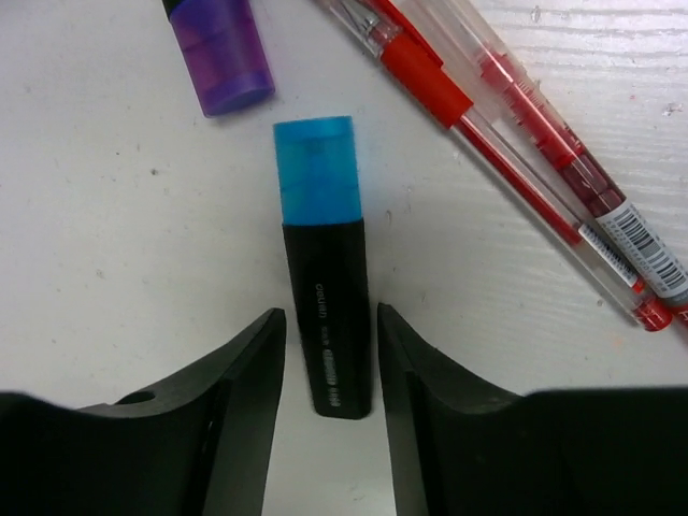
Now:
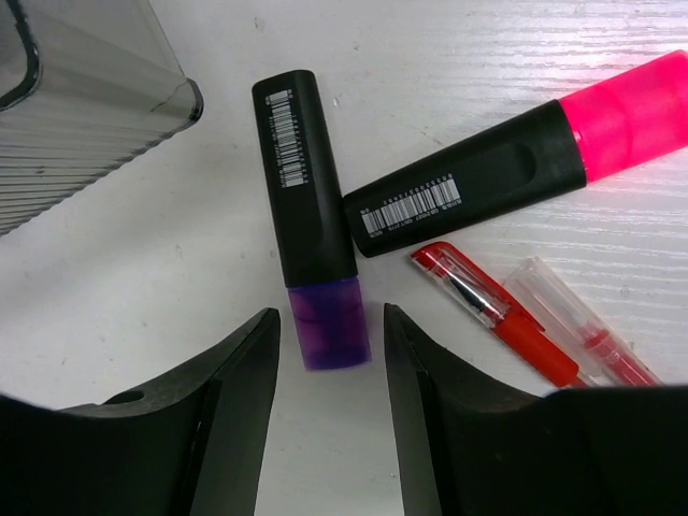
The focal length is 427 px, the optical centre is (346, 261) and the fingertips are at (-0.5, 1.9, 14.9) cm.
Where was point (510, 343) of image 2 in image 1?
[398, 75]
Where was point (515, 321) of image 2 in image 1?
[404, 44]
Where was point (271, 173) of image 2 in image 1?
out of view
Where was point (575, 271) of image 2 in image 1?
out of view
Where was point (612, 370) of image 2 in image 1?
[510, 108]
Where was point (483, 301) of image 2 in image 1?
[370, 19]
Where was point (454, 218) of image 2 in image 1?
out of view
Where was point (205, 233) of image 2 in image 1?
out of view
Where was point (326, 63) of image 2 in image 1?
out of view
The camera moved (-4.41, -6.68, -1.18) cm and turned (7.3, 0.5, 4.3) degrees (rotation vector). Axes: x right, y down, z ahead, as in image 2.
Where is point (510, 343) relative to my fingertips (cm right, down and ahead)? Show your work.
In image 1: (398, 75)
Lens distortion: small
With the camera's turn undone = (398, 75) rotated by (-7.3, -0.5, -4.3) degrees = (380, 134)
Disparity in y = 134 − 343 = -209 px
Pixels from centre = 134 − 261 = -127 px
Depth = (focal length × move down − pixels from centre × move ahead) / disparity = (427 × (-6.68) − (-127) × (-1.18)) / (-209) = (-2852.36 − 149.86) / (-209) = -3002.22 / (-209) = 14.4 cm
Right of the camera = (x − centre x) × depth / focal length = (510 − 346) × 14.4 / 427 = 5.5 cm
Down from the camera = (y − centre y) × depth / focal length = (343 − 261) × 14.4 / 427 = 2.8 cm
Offset = (right, down, depth) − fingertips = (5.5, 2.8, 14.4) − (-0.5, 1.9, 14.9) = (6.0, 0.9, -0.5) cm
Between the fingers? no
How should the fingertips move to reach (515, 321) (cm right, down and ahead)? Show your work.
In image 1: (404, 44)
Lens distortion: small
With the camera's turn undone = (404, 44) rotated by (-7.3, -0.5, -4.3) degrees = (384, 105)
Disparity in y = 105 − 321 = -216 px
Pixels from centre = 105 − 261 = -156 px
Depth = (focal length × move down − pixels from centre × move ahead) / disparity = (427 × (-6.68) − (-156) × (-1.18)) / (-216) = (-2852.36 − 184.08) / (-216) = -3036.44 / (-216) = 14.1 cm
Right of the camera = (x − centre x) × depth / focal length = (515 − 346) × 14.1 / 427 = 5.6 cm
Down from the camera = (y − centre y) × depth / focal length = (321 − 261) × 14.1 / 427 = 2.0 cm
Offset = (right, down, depth) − fingertips = (5.6, 2.0, 14.1) − (-0.5, 1.9, 14.9) = (6.1, 0.1, -0.8) cm
Between the fingers? no
